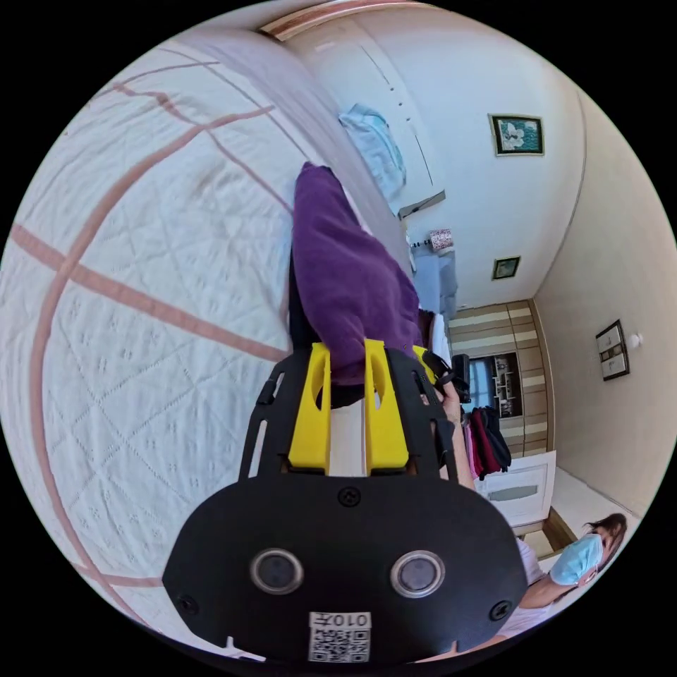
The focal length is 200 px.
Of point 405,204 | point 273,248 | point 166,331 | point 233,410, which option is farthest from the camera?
point 405,204

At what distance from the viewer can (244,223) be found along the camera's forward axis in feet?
0.555

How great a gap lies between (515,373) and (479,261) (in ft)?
9.854

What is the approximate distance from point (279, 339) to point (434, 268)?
2813 millimetres

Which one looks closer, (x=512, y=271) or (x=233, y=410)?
(x=233, y=410)

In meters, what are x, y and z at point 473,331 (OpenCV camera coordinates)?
(3.334, -0.344, 4.315)

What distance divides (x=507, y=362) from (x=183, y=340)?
566.5cm

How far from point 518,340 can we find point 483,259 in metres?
2.510

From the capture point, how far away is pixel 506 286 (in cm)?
325.5

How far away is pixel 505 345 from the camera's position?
12.484ft

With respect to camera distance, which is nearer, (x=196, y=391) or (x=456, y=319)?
(x=196, y=391)

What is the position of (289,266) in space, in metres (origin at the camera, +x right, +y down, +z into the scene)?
(-0.061, -0.094, 0.221)

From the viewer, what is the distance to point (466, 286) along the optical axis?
3.490 metres

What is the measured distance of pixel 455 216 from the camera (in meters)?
2.031

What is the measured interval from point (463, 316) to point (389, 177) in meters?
4.321

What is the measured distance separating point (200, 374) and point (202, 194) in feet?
0.535

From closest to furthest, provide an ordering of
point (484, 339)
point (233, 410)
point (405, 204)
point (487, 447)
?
point (233, 410), point (487, 447), point (405, 204), point (484, 339)

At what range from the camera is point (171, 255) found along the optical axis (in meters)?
0.108

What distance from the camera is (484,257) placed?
2.622 metres

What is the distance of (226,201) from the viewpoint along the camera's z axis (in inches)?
5.83

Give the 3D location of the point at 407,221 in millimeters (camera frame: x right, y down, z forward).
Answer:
(871, -1624, 2209)

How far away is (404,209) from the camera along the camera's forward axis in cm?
194.3
